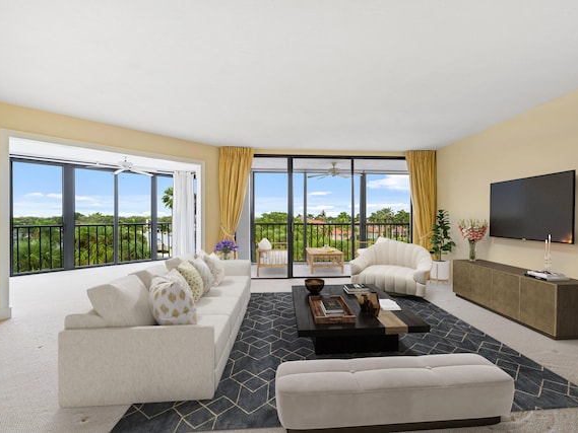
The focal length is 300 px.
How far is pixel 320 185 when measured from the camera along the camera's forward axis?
7.54m

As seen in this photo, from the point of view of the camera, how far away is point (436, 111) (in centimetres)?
365

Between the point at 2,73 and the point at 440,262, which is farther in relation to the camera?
the point at 440,262

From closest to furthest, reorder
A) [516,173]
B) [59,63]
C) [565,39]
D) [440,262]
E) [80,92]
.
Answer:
[565,39] → [59,63] → [80,92] → [516,173] → [440,262]

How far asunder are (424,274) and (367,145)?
8.07ft

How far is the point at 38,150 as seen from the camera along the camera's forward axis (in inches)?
197

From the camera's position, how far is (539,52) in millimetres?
2279

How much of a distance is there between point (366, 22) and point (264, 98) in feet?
5.10

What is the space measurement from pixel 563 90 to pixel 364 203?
437 cm

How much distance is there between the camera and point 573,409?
6.04 ft

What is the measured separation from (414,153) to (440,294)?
2742 millimetres

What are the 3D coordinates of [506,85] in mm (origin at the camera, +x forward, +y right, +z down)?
(2911, 2175, -1309)

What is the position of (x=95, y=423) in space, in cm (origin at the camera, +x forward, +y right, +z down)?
(182, -114, 123)

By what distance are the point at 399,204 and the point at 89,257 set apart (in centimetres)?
745

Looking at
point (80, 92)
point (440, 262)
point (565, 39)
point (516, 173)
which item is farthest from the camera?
point (440, 262)

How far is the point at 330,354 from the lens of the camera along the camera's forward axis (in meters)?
2.64

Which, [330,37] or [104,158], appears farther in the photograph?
[104,158]

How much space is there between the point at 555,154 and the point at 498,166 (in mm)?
904

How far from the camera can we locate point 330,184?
25.2 ft

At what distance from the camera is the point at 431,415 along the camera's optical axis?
1.60 m

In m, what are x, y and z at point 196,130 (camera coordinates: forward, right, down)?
(4.62, -1.40, -1.32)

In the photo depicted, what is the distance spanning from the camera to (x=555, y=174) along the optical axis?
127 inches

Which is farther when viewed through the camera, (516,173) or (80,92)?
(516,173)
